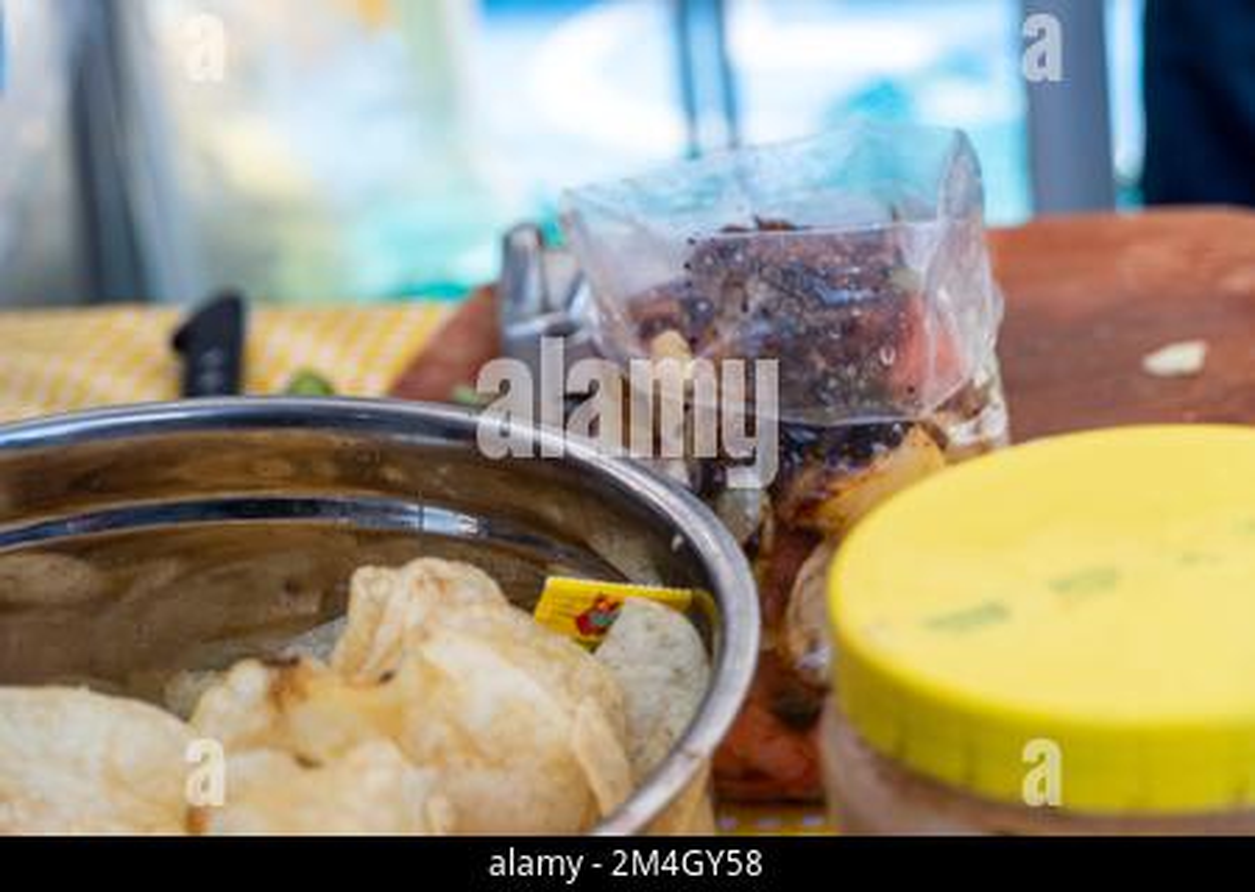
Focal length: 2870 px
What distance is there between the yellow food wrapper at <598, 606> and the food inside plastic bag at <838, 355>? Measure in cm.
12.5 cm.
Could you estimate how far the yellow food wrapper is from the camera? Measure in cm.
79.0 cm.
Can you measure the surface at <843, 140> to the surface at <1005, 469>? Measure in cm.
31.1 cm.
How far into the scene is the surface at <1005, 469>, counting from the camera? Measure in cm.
69.9 cm.
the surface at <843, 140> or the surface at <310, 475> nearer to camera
The surface at <310, 475>.
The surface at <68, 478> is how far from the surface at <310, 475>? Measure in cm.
6.9 cm.
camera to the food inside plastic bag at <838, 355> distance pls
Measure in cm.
86.3 cm.
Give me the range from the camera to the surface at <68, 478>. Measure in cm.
82.7 cm.
